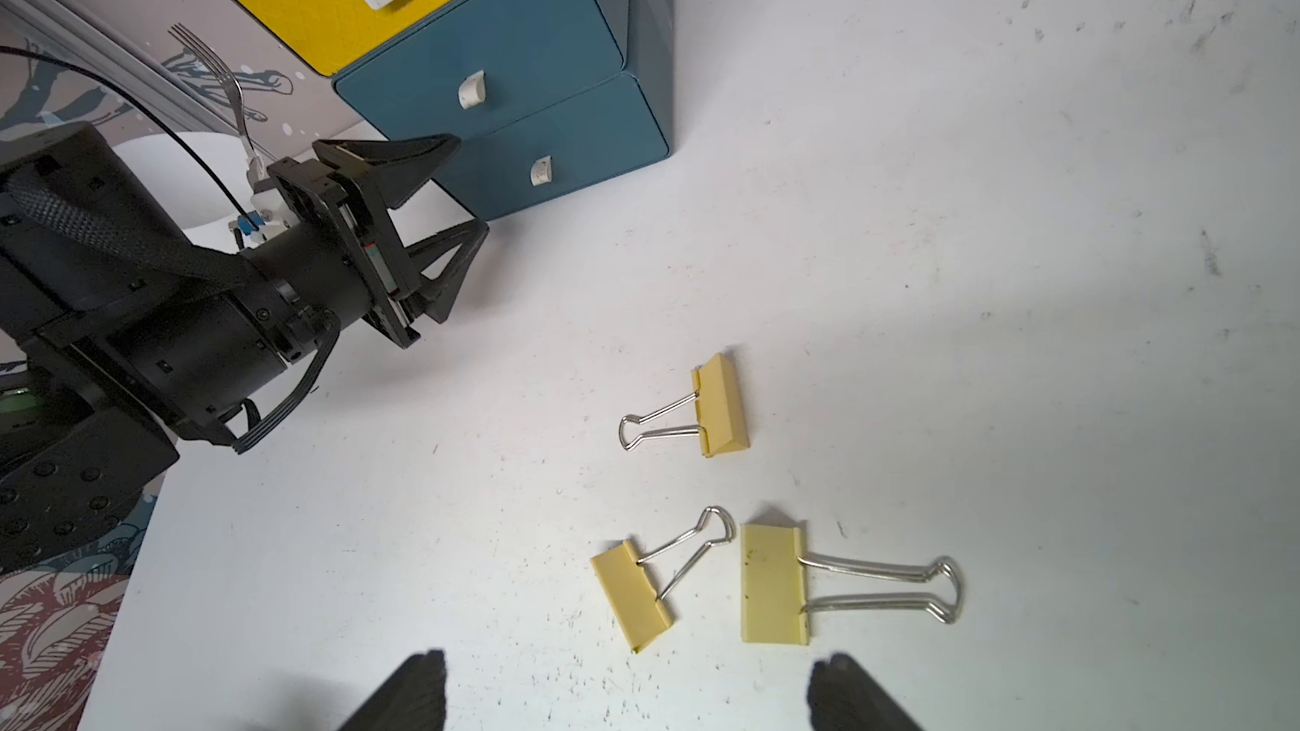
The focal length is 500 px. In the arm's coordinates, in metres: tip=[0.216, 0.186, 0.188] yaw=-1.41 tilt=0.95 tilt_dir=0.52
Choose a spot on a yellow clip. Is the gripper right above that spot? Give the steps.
Yellow clip: pixel (718, 426)
Where the gripper would land: (785, 647)
Gap right in the image ≈ -0.023 m
Gap up in the image ≈ 0.106 m
Image right, in the arm's axes = (cos(yaw), sin(yaw)) = (cos(-1.41), sin(-1.41)) = (0.160, -0.987)
Image up, in the arm's axes = (-sin(yaw), cos(yaw)) = (0.987, 0.160)
Move = gap right · image right + gap up · image up = -0.023 · (0.160, -0.987) + 0.106 · (0.987, 0.160) = (0.101, 0.040) m
Goal = tip + move = (0.216, 0.186) + (0.101, 0.040) = (0.317, 0.226) m
Length of the move = √(0.101² + 0.040²) = 0.109 m
Lined up (within 0.02 m)? 0.109 ≥ 0.02, so no
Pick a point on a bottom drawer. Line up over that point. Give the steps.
Bottom drawer: pixel (599, 134)
Where the gripper would land: (785, 647)
Gap right in the image ≈ -0.086 m
Gap up in the image ≈ 0.310 m
Image right, in the arm's axes = (cos(yaw), sin(yaw)) = (cos(-1.41), sin(-1.41)) = (0.160, -0.987)
Image up, in the arm's axes = (-sin(yaw), cos(yaw)) = (0.987, 0.160)
Move = gap right · image right + gap up · image up = -0.086 · (0.160, -0.987) + 0.310 · (0.987, 0.160) = (0.292, 0.134) m
Goal = tip + move = (0.216, 0.186) + (0.292, 0.134) = (0.508, 0.320) m
Length of the move = √(0.292² + 0.134²) = 0.321 m
Already lined up (within 0.02 m)? 0.321 ≥ 0.02, so no
